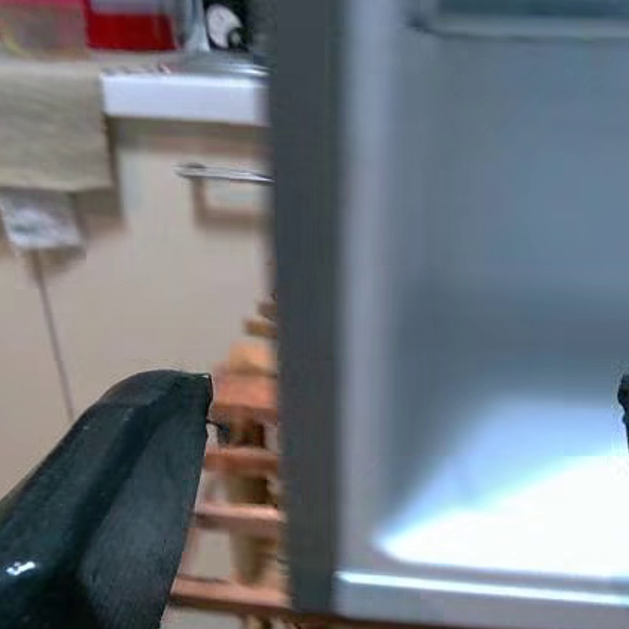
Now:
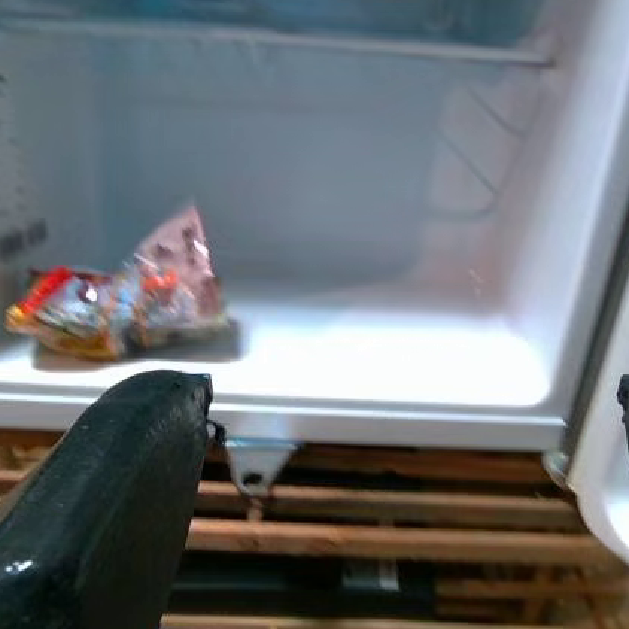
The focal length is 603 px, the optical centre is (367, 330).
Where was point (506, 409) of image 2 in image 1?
out of view
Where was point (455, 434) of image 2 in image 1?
out of view
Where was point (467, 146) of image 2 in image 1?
out of view
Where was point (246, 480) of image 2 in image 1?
out of view
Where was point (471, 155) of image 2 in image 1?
out of view
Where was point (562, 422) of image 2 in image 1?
out of view
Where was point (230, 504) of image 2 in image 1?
out of view
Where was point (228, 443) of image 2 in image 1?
out of view
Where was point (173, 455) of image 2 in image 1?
on the gripper
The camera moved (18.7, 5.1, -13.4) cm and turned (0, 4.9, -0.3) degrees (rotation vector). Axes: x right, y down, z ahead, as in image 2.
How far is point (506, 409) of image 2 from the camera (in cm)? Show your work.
Same point in image 1: out of view, so can't triangulate
Estimated depth ≈ 35.4 cm
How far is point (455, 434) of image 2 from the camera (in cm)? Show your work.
Same point in image 1: out of view, so can't triangulate
Estimated depth ≈ 35.0 cm
